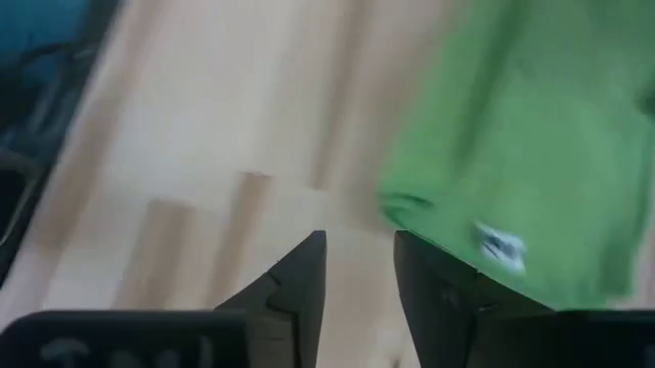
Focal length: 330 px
Compared with the left side of the image, does the right side show less or more of the green towel seen at [515, 183]? Answer: more
To tow the green towel seen at [515, 183] further from the centre of the photo, which side of it should the rope be tied to, left or right? Answer: right
Suppose a half-photo thumbnail must exclude the small white label seen at [504, 246]. Which half, right or left, should it show? Answer: left
